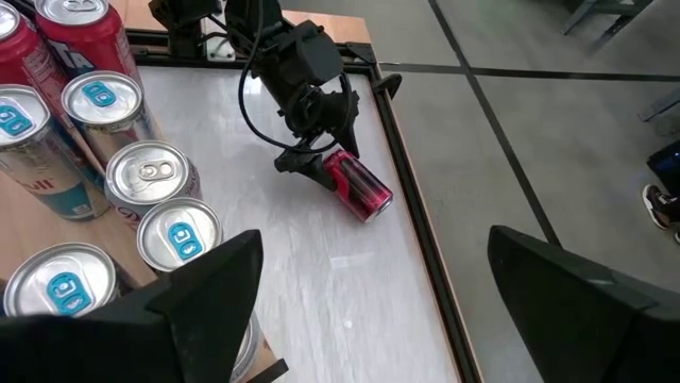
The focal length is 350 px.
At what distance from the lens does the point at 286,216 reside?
1.801ft

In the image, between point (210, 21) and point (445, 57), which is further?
point (445, 57)

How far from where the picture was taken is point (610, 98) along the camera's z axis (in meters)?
2.54

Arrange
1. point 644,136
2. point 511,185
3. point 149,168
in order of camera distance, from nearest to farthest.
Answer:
1. point 149,168
2. point 511,185
3. point 644,136

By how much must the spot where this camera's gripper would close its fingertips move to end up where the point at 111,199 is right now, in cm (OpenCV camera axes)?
(-17.1, -1.2, 13.2)

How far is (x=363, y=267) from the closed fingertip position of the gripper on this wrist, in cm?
44.4

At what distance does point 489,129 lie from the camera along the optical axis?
205.1cm

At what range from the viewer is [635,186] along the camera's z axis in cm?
212.4

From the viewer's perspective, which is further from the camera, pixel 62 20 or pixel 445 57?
pixel 445 57

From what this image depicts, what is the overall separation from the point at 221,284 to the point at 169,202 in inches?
6.99

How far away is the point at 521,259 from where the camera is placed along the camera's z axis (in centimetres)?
9.0

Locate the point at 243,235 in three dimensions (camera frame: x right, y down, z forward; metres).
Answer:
(-0.027, 0.013, 0.098)

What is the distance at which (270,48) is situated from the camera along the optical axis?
1.455 ft

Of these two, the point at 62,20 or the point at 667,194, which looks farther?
the point at 667,194

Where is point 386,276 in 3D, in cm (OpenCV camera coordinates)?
(7.4, 13.6, 54.3)

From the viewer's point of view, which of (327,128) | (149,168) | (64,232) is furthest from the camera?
(327,128)

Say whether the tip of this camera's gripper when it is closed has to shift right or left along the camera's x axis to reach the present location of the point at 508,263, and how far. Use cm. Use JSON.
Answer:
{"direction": "right", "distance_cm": 3.7}

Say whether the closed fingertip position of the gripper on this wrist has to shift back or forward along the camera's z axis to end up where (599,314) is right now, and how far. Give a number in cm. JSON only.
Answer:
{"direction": "back", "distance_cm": 4.2}

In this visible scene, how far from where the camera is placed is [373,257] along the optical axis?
55.2 cm

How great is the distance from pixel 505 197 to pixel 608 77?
1.76m

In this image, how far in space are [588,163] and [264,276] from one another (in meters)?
2.34

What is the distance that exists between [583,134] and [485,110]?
2.402ft

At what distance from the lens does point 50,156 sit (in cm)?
24.9

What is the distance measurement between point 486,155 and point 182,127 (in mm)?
1747

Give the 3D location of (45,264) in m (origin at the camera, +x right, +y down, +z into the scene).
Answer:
(-0.170, 0.043, 0.197)

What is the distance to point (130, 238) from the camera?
33.9 cm

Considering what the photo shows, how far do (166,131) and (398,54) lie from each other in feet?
6.25
